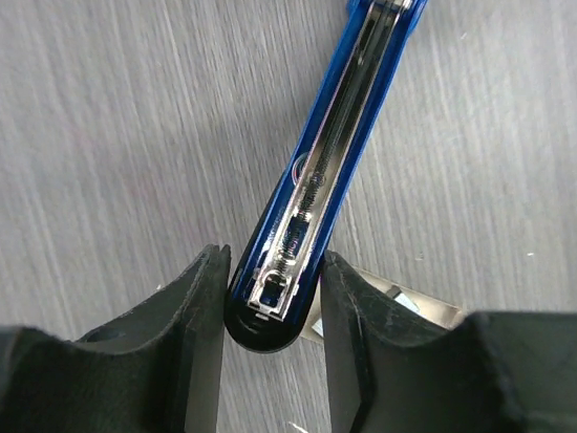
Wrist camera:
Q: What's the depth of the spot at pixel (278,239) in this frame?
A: 0.135 meters
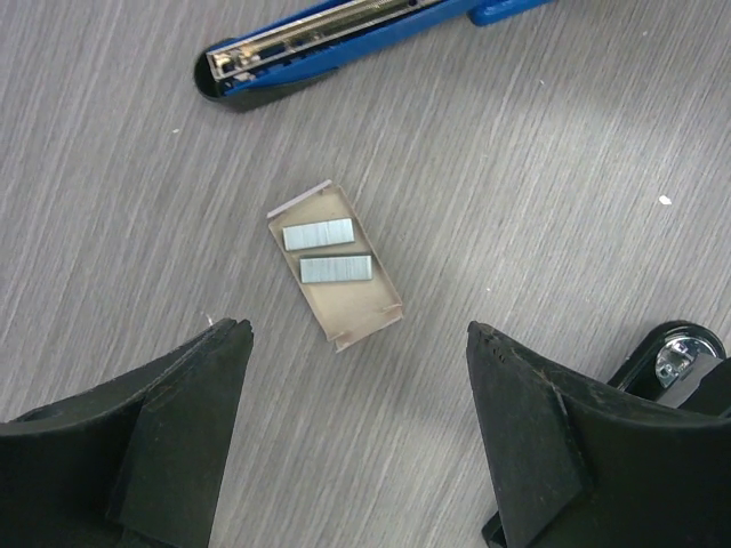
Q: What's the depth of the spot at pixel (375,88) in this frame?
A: 0.229 meters
